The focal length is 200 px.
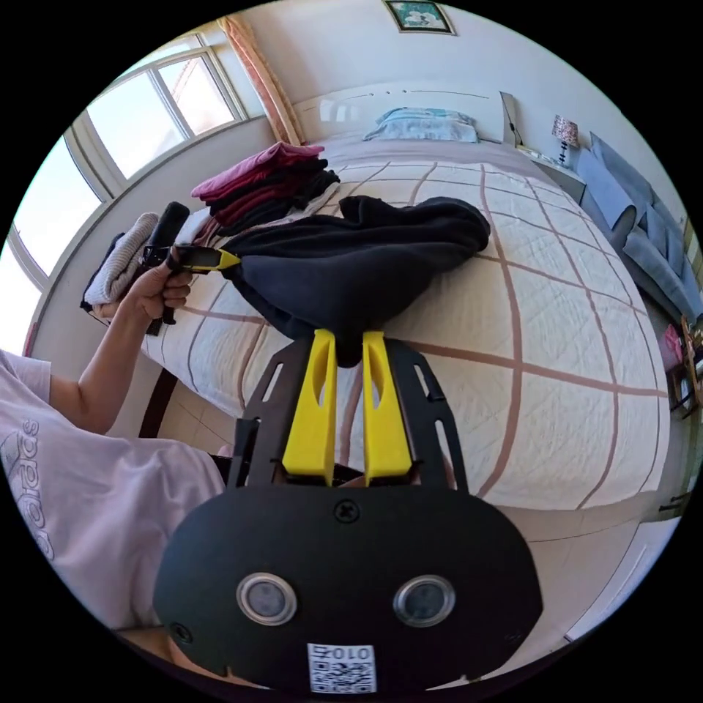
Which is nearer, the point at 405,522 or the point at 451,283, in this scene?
the point at 405,522

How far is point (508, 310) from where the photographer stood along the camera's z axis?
0.24 m

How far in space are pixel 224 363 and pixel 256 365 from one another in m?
0.08

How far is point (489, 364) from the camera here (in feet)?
0.72

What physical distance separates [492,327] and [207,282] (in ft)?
2.13

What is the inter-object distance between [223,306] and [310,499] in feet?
1.50

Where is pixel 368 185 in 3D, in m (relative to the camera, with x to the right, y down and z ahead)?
(0.054, -0.553, 0.517)

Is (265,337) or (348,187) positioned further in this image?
(348,187)

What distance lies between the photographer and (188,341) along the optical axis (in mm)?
386

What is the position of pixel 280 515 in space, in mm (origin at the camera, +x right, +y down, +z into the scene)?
(-19, 41, 43)

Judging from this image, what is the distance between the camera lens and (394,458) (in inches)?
2.47

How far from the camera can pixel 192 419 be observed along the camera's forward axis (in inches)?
40.56

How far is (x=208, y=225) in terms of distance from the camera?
1.750 feet

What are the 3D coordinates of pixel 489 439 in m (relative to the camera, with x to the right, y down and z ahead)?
(0.156, 0.092, 0.191)

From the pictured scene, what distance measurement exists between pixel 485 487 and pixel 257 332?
16.01 inches

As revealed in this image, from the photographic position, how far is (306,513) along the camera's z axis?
4.4cm

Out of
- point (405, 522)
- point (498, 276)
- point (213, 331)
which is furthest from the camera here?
point (213, 331)

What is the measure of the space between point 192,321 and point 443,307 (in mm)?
533

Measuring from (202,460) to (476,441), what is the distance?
1.442ft

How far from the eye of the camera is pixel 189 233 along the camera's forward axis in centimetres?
50.5

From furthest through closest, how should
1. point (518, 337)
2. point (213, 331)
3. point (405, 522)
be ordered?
point (213, 331) → point (518, 337) → point (405, 522)

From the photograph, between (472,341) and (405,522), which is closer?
(405,522)

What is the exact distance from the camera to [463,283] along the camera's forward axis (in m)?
0.28
